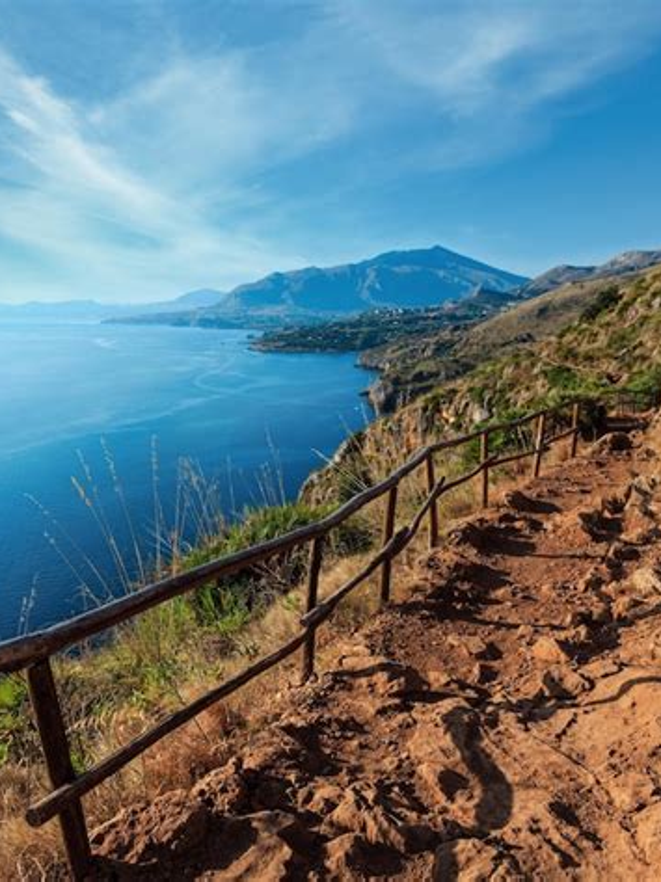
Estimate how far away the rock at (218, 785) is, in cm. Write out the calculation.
Edges: (190, 790), (247, 790)
Actual size ≈ 24.2 cm
Size in pixels = 247 - 190 = 57 px
Focal length ≈ 590 px
Depth = focal length · actual size / size in pixels = 590 · 24.2 / 57 = 250.5 cm
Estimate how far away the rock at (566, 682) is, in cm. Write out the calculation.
Edges: (540, 682), (591, 683)
Actual size ≈ 27.4 cm
Size in pixels = √((591 - 540)² + (683 - 682)²) = 51 px
Depth = focal length · actual size / size in pixels = 590 · 27.4 / 51 = 317.0 cm
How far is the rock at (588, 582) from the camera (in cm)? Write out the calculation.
Edges: (578, 581), (603, 581)
Actual size ≈ 18.7 cm
Size in pixels = 603 - 578 = 25 px
Depth = focal length · actual size / size in pixels = 590 · 18.7 / 25 = 441.3 cm
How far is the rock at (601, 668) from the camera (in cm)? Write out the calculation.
Edges: (582, 673), (618, 662)
Actual size ≈ 21.1 cm
Size in pixels = √((618 - 582)² + (673 - 662)²) = 38 px
Depth = focal length · actual size / size in pixels = 590 · 21.1 / 38 = 327.6 cm
